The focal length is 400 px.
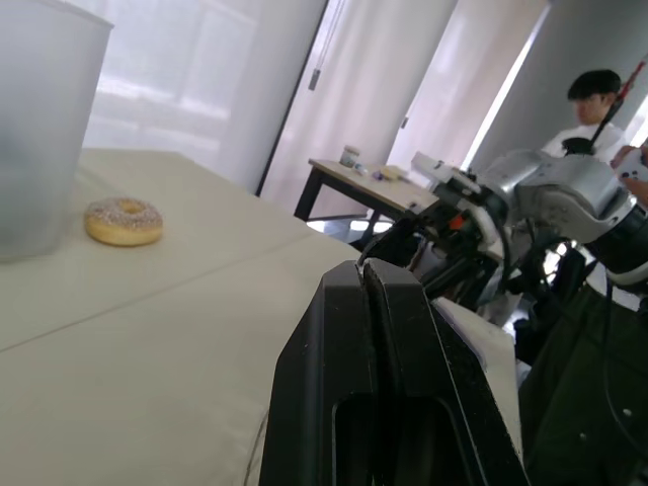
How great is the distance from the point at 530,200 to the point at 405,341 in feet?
1.157

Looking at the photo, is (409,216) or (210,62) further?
(210,62)

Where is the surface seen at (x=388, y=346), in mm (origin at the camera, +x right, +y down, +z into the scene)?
(10, 16, 62)

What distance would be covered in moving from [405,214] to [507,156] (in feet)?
0.388

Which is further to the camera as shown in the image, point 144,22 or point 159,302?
point 144,22

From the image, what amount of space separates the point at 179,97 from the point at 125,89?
144 millimetres

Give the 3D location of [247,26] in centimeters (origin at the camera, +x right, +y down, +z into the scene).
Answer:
(-20.5, -56.8, 103.9)

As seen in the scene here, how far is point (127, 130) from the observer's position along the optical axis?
0.884 metres

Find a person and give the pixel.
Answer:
[592, 98]

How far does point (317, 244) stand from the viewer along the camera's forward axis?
70.3 cm

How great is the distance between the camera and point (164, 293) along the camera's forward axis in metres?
0.406

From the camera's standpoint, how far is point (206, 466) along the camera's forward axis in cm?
25.2

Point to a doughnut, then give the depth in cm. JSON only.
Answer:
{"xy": [123, 220], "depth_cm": 44.7}

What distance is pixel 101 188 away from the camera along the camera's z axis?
22.10 inches

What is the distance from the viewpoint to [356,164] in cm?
156.8

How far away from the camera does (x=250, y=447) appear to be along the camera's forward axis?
27.8 cm

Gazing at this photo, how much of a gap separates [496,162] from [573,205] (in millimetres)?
78

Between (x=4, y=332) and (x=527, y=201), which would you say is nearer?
(x=4, y=332)

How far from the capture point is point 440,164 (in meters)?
0.327
